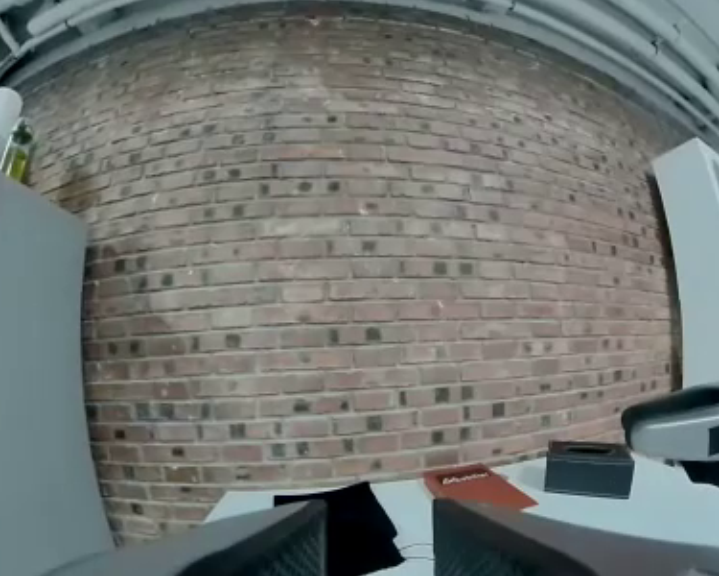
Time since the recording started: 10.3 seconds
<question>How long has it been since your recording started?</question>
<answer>It has been 10.3 seconds since the recording started.</answer>
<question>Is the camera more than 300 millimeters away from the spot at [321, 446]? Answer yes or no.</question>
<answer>Yes.</answer>
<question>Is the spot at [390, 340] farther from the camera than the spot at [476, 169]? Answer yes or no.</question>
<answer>No.</answer>
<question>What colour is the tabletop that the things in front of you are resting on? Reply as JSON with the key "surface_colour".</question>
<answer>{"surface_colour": "white"}</answer>
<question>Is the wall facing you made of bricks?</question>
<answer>Yes, it's a brick wall.</answer>
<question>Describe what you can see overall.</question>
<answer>A large brick wall with scattered dark bricks fills most of the view, with pipes running along the top. Below it is a white surface holding a black cloth-like item, a reddish-orange flat item and a dark box with a slot in its top. Tall pale panels or cabinets stand at the left and right, and dark gripper fingers show at the bottom edge.</answer>
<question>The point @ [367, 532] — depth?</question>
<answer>Roughly 416 millimeters.</answer>
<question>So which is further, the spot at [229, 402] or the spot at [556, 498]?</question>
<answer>The spot at [229, 402].</answer>
